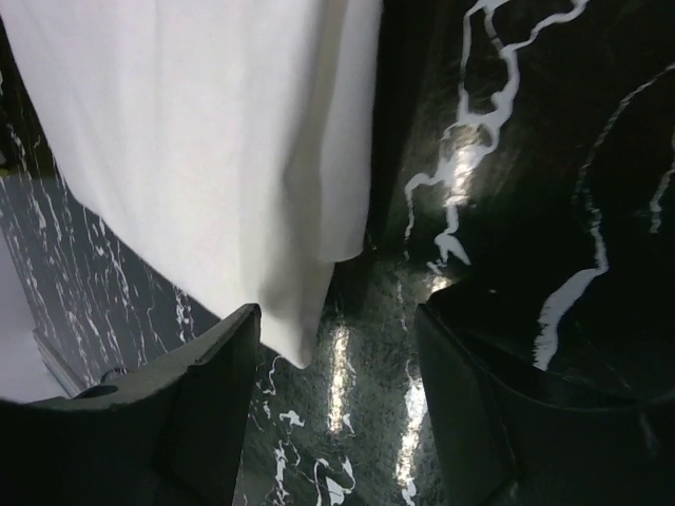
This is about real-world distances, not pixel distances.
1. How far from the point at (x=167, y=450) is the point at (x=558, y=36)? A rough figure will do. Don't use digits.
twelve centimetres
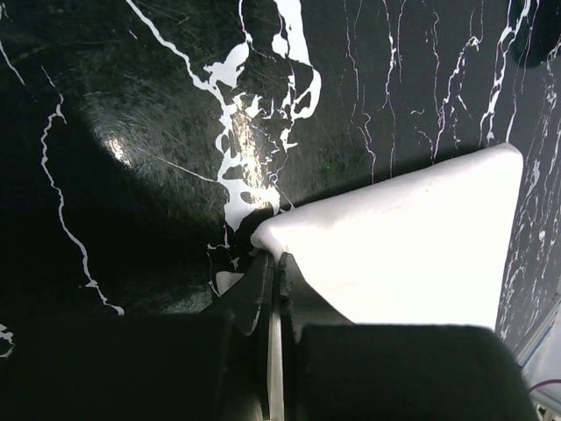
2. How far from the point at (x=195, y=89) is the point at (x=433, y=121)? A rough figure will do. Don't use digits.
sixteen centimetres
